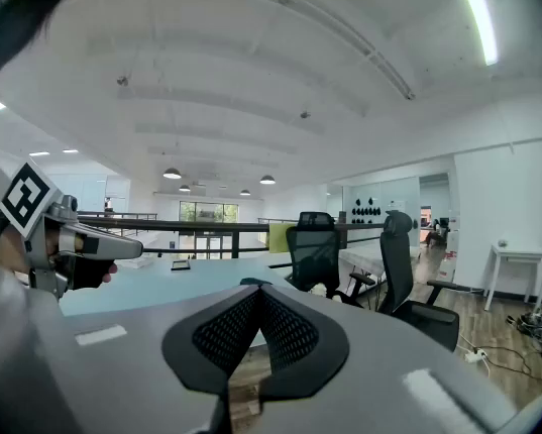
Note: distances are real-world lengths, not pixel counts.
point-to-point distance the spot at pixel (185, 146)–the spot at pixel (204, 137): 3.4 ft.
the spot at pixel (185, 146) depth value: 14.7 ft.
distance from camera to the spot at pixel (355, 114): 10.1 ft.
